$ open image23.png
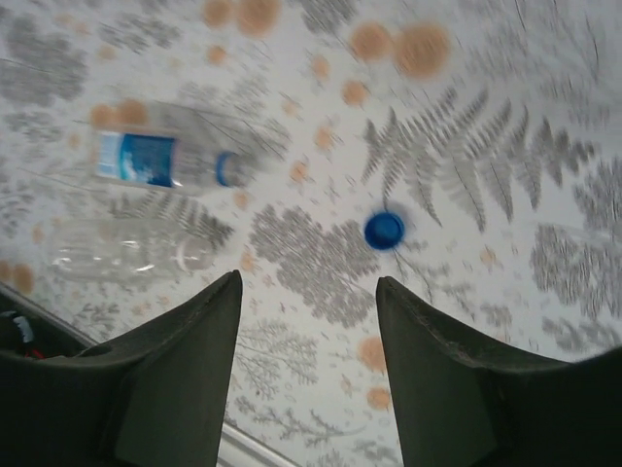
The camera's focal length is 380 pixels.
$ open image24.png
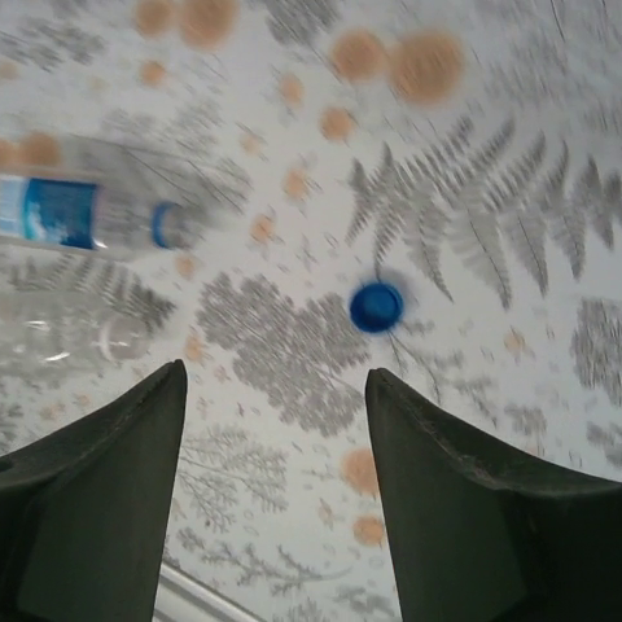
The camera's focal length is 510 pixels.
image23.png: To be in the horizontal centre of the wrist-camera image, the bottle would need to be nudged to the right.
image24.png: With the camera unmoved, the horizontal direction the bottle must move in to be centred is right.
